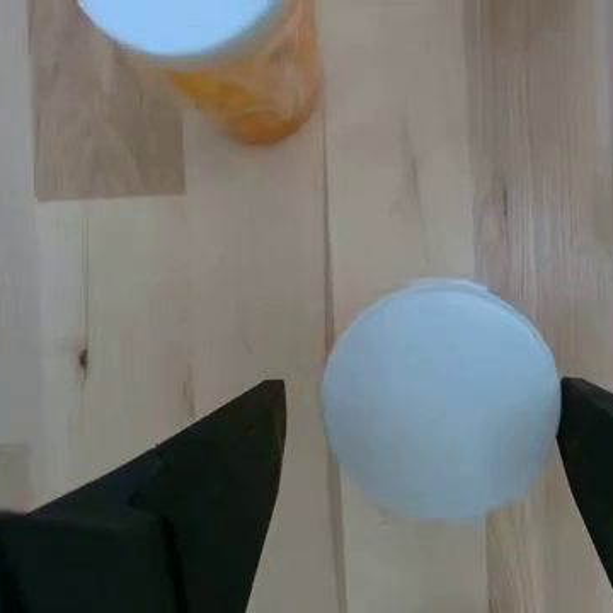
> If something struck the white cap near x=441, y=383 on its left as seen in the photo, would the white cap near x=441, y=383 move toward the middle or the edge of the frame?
the edge
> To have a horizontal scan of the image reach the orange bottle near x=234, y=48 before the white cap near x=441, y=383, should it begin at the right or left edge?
left
